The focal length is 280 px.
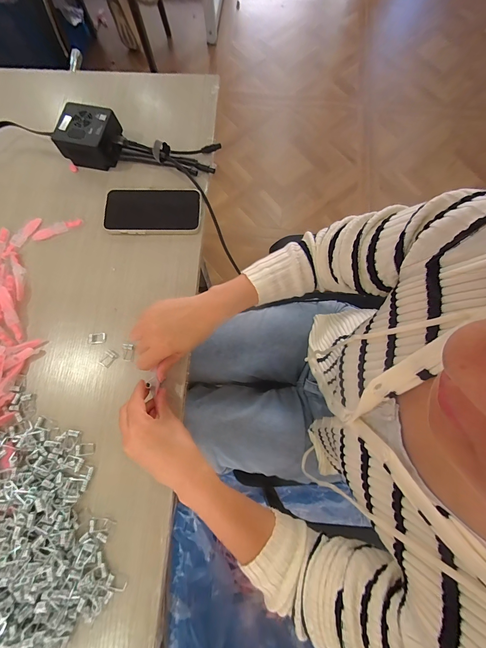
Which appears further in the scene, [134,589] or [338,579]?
[134,589]

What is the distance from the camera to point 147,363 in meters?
0.339

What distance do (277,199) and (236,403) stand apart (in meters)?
1.151

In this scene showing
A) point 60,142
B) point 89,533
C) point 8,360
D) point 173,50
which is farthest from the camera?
point 173,50

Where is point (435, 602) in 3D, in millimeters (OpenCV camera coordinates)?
(126, 183, 183)

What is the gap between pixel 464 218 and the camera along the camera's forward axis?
22.0 cm

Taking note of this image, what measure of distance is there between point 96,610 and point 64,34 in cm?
192.4

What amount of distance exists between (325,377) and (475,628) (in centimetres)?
28.2

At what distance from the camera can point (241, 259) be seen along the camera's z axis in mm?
1352

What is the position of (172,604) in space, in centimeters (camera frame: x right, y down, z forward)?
(-15.0, 59.7, 59.4)

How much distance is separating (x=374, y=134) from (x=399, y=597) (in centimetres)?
178.6

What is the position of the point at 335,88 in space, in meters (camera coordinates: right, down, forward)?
(0.440, -1.119, 1.326)

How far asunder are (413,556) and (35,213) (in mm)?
616

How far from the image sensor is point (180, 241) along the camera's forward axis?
0.417 meters

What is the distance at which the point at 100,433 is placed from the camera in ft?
1.184

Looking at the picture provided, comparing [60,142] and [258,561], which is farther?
[60,142]

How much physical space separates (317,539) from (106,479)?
263mm

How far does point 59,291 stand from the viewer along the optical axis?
0.408 metres

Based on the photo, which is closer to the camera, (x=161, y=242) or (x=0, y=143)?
(x=161, y=242)

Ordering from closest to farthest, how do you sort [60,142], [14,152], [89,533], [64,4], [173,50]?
1. [89,533]
2. [60,142]
3. [14,152]
4. [64,4]
5. [173,50]

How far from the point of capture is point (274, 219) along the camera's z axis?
1330 millimetres

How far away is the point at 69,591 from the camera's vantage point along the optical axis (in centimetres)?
30.9

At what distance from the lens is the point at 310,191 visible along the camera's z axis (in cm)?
135.2
